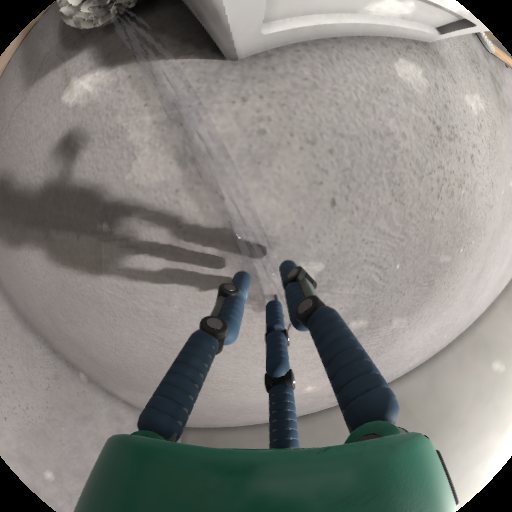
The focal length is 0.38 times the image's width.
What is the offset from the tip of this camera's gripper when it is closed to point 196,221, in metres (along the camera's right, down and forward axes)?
(-0.065, -0.062, 0.009)

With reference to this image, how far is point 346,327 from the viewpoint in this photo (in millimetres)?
67

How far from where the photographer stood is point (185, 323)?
0.783 feet

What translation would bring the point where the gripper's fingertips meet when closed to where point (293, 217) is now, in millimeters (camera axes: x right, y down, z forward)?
(24, -66, 12)

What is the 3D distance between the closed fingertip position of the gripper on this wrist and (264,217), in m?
0.066

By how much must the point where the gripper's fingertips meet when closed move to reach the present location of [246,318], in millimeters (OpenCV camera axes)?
(-22, 48, 73)

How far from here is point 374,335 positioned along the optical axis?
28.4cm

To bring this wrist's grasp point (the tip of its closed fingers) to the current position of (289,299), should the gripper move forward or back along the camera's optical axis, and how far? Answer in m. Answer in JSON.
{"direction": "back", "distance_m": 0.054}

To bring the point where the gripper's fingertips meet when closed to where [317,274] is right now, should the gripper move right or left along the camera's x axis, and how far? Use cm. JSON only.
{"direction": "right", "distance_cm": 5.8}

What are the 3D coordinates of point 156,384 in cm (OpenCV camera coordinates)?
(-23.4, 30.2, 34.9)

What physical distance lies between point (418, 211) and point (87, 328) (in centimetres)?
55.0

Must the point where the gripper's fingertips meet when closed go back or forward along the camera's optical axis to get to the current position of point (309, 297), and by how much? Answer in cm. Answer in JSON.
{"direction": "back", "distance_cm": 7.2}

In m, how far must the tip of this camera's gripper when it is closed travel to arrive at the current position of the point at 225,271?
0.058

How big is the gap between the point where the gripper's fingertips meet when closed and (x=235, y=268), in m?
0.051

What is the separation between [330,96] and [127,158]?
7.45 inches

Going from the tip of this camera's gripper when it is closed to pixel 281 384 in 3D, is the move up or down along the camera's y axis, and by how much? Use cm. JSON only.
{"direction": "down", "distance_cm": 4.8}

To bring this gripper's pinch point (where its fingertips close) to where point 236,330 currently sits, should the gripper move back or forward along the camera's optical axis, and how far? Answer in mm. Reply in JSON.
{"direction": "back", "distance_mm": 63}

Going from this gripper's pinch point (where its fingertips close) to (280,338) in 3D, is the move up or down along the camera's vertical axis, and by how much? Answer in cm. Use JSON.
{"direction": "down", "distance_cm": 2.9}

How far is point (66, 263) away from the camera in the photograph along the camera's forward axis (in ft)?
0.607

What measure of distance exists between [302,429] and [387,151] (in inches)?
30.39
